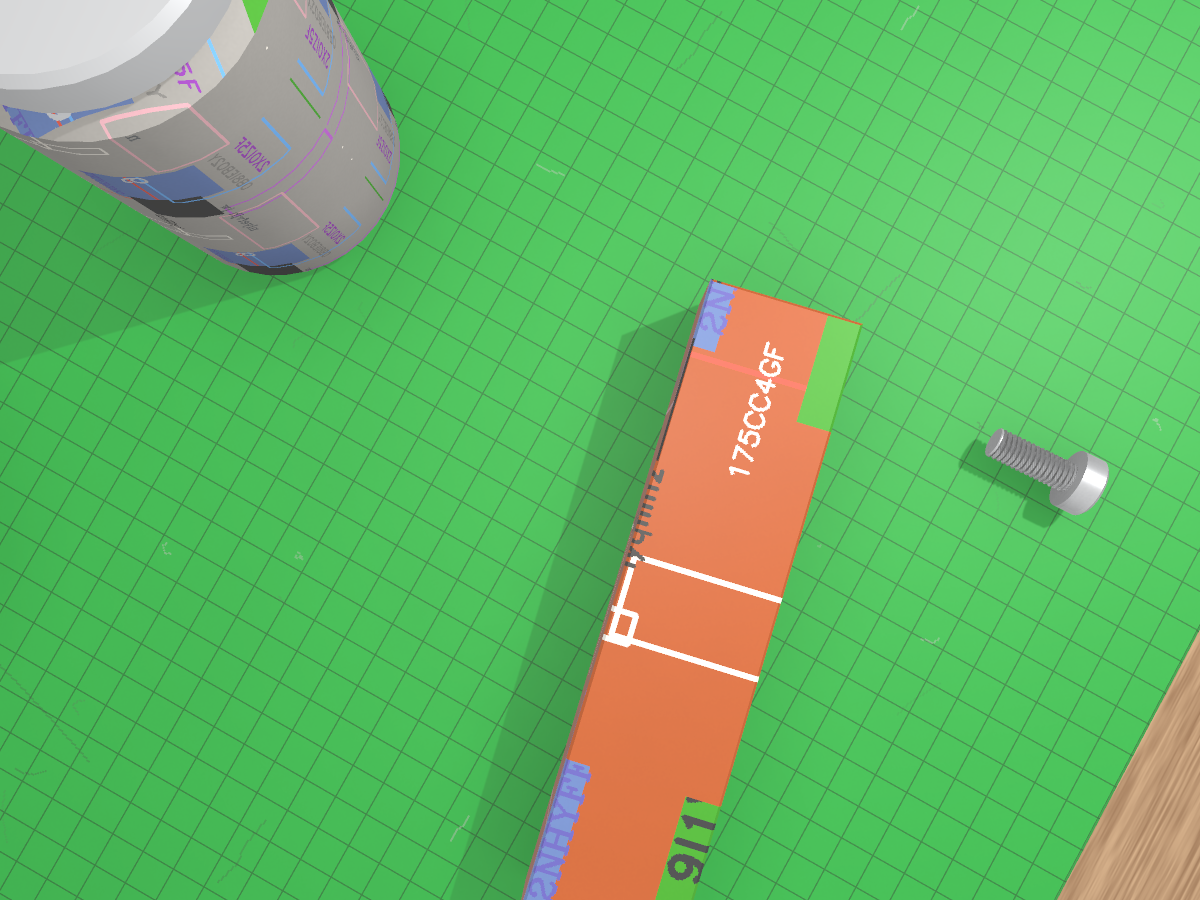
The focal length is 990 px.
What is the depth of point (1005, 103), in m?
0.32
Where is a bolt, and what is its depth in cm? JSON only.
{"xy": [1053, 470], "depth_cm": 30.4}
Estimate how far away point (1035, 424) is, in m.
0.32
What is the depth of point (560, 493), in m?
0.32
